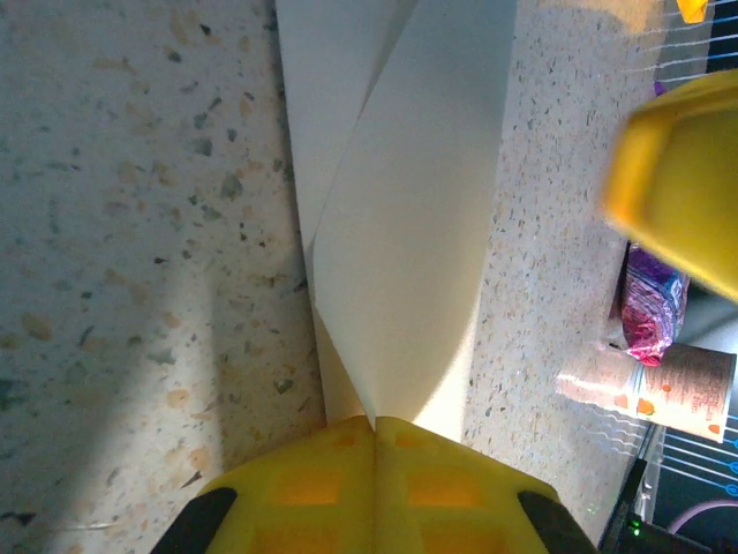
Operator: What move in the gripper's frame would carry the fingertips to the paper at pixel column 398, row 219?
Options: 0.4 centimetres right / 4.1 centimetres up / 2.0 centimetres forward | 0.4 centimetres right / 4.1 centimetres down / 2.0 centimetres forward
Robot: 0.4 centimetres right / 4.1 centimetres up / 2.0 centimetres forward
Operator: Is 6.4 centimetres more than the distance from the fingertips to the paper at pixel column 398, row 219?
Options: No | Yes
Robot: Yes
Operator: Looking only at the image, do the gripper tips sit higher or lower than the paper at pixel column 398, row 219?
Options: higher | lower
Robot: lower
